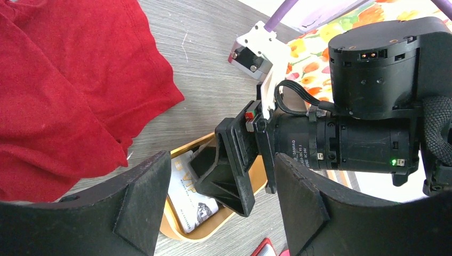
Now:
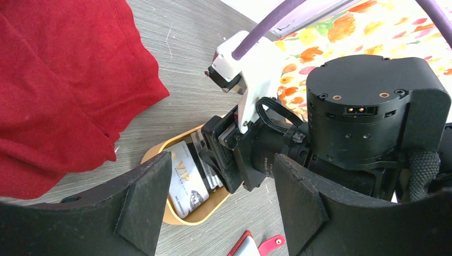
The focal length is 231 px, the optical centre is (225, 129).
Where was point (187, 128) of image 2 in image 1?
[203, 133]
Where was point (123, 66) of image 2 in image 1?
[138, 72]
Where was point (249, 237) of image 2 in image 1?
[268, 245]
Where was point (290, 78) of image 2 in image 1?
[312, 78]
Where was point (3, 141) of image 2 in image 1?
[21, 149]
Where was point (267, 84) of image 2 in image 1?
moved
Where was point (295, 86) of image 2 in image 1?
[318, 86]
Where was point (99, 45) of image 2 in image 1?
[115, 53]
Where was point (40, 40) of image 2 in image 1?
[59, 52]
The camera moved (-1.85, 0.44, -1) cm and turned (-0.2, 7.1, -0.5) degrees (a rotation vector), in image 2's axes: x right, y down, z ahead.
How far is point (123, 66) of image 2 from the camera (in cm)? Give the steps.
In image 1: (138, 72)
Lens distortion: small
Corrected for the turn = (138, 72) rotated by (0.2, -7.1, 0.5) degrees = (104, 67)
Disparity in x = 104 - 123 = -19 px
Pixels from centre = 104 - 225 = -121 px
Depth = (focal length * move right - pixels from centre * move ahead) / disparity = (231 * (-1.85) - (-121) * (-1)) / (-19) = (-427.35 - 121) / (-19) = -548.35 / (-19) = 28.9 cm
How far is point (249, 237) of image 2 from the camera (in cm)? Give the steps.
In image 1: (268, 245)
Lens distortion: small
Corrected for the turn = (268, 245) rotated by (0.2, -7.1, 0.5) degrees = (238, 243)
Disparity in x = 238 - 249 = -11 px
Pixels from centre = 238 - 225 = 13 px
Depth = (focal length * move right - pixels from centre * move ahead) / disparity = (231 * (-1.85) - 13 * (-1)) / (-11) = (-427.35 - (-13)) / (-11) = -414.35 / (-11) = 37.7 cm
